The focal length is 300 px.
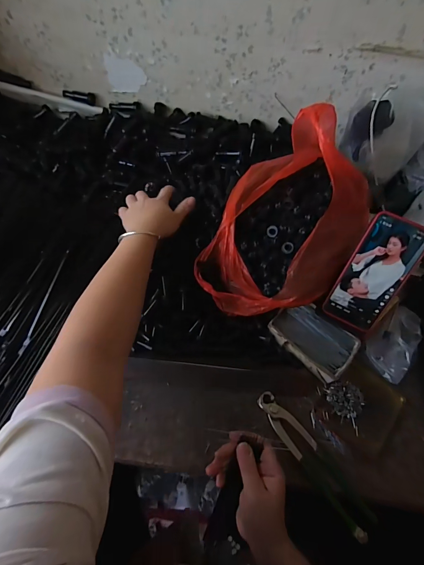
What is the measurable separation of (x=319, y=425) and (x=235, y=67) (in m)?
0.647

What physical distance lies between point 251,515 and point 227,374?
0.171 m

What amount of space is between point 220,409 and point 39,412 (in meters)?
0.269

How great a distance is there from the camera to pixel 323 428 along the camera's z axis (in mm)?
437

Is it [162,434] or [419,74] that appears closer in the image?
[162,434]

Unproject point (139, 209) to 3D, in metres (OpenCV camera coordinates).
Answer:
(-0.114, -0.115, 0.472)

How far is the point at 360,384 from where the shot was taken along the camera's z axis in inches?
18.54

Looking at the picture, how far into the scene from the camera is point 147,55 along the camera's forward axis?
580 mm

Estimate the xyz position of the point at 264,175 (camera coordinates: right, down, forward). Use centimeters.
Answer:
(8.6, -17.5, 49.0)

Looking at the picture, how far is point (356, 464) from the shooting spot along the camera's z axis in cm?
41.8

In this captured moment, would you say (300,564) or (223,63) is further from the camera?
(223,63)

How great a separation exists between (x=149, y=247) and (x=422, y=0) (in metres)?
0.573

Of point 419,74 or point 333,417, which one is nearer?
point 333,417

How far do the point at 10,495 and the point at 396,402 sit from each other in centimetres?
49.6

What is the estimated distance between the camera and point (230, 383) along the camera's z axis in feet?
1.474

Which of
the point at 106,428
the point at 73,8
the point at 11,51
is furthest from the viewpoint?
the point at 11,51

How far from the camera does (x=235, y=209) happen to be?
1.573ft

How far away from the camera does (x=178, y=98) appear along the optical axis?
0.639m

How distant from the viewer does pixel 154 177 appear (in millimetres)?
614

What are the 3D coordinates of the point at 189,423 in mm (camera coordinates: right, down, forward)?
(-32, 201, 428)

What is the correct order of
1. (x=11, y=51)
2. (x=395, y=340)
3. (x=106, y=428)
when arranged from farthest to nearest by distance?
(x=11, y=51), (x=395, y=340), (x=106, y=428)

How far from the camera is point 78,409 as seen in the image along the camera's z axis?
241 millimetres

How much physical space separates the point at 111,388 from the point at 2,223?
0.345 meters
